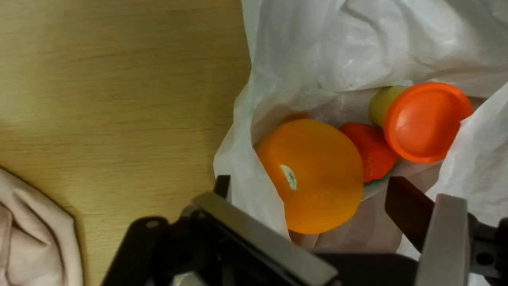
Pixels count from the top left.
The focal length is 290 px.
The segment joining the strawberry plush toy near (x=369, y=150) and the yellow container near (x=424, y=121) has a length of 0.040 m.
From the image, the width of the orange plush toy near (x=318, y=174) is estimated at 0.059 m.
